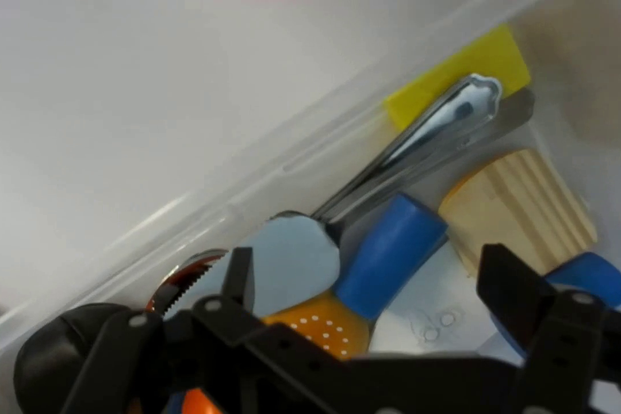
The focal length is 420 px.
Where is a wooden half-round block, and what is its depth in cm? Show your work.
Position in the image: (520, 207)
Opposite edges: (457, 253), (568, 188)
Apparent size = sqrt((568 - 457)^2 + (253 - 188)^2) = 129 px
Physical size ≈ 6.6 cm
Depth = focal length * physical size / apparent size = 420 * 6.6 / 129 = 21.5 cm
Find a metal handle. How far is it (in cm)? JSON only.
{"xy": [439, 123], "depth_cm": 20.1}
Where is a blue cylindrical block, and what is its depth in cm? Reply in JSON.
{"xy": [391, 256], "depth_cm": 21.4}
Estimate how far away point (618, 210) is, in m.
0.237
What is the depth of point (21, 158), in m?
0.217
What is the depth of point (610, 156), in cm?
22.7
